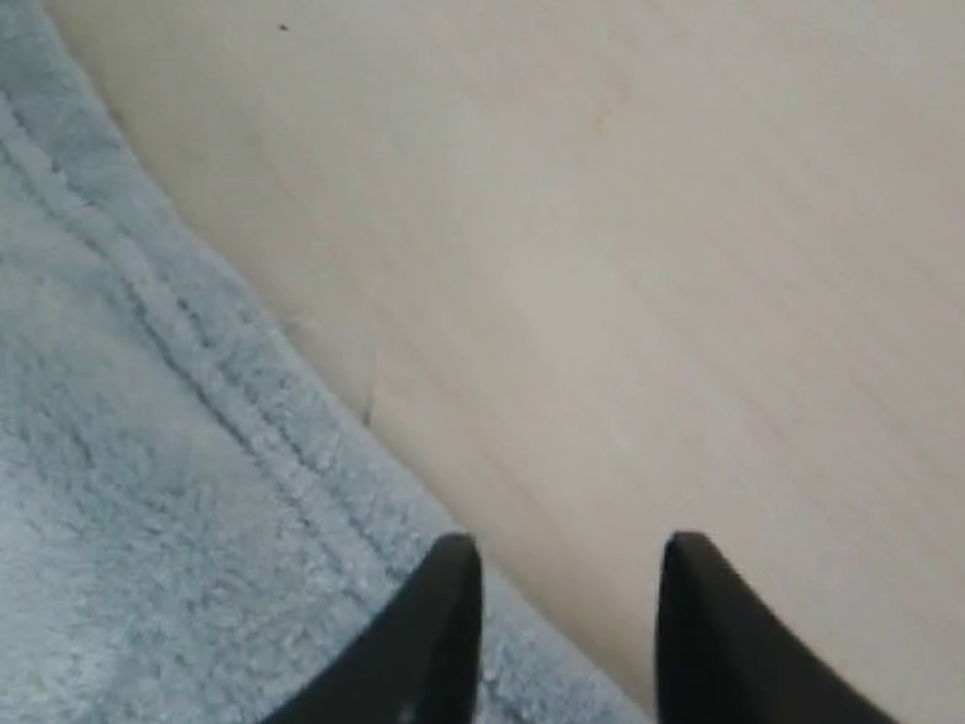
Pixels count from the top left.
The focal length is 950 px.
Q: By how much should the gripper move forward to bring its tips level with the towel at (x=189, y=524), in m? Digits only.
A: 0.016
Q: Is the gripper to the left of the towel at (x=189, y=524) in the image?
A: no
